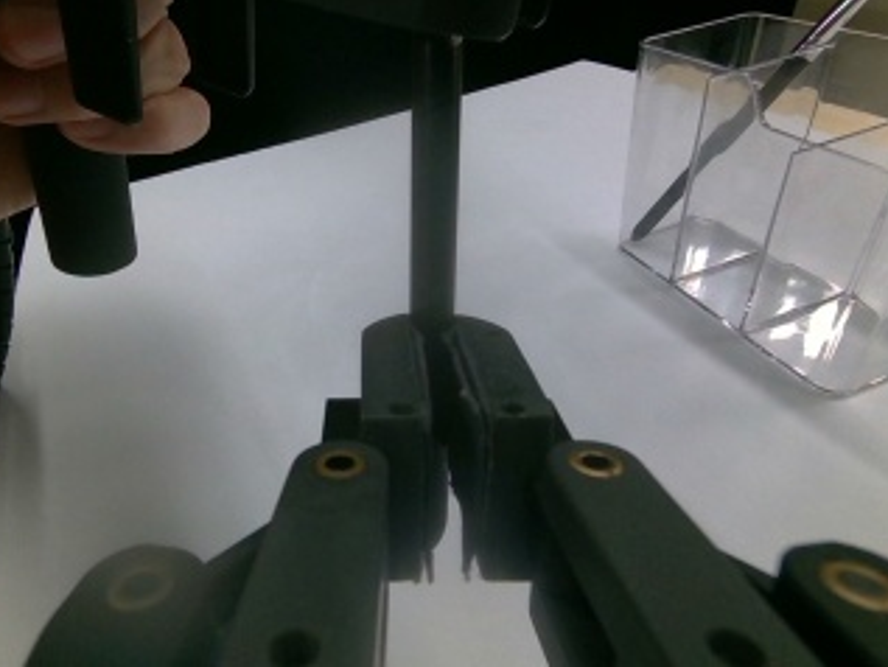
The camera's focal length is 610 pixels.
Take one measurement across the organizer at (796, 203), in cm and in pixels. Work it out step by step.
Real size: about 12.3 cm
Edge pixels: (785, 365), (819, 48)
Size in pixels = sqrt((819 - 785)^2 + (365 - 48)^2) = 319 px
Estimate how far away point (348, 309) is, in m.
0.301
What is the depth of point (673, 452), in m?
0.209
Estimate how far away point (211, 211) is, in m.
0.411
